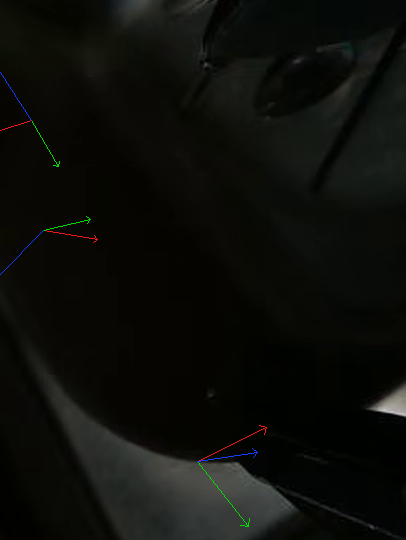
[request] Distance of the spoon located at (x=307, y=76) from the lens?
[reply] Maybe 14.5 inches.
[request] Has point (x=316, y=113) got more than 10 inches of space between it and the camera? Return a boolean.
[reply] True
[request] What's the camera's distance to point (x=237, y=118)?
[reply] The depth is 15.3 inches.
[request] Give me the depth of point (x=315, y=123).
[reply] 14.4 inches, roughly.
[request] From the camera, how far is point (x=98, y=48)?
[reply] Maybe 16.5 inches.
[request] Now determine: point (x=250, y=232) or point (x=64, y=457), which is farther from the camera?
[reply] I think point (x=250, y=232).
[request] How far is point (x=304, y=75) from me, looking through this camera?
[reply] 14.6 inches.
